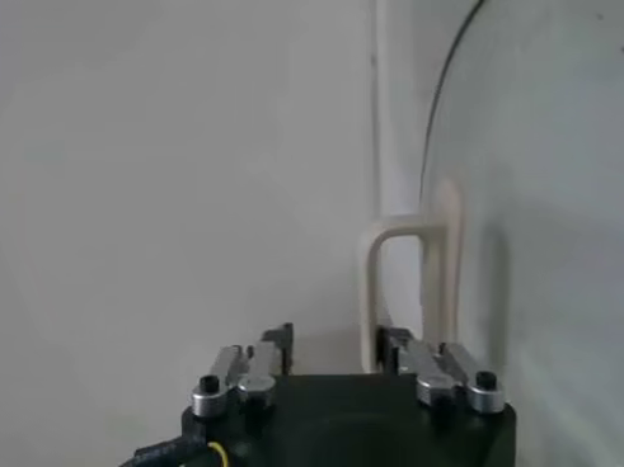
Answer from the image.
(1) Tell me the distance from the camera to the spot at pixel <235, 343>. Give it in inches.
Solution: approx. 26.2in
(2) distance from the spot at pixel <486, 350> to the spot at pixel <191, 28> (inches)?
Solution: approx. 20.0in
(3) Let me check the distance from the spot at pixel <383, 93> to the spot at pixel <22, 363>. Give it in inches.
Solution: approx. 27.9in
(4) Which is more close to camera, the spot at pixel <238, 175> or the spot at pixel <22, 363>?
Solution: the spot at pixel <238, 175>
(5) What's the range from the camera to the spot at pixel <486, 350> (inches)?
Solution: approx. 10.1in
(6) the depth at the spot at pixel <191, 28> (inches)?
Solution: approx. 21.0in
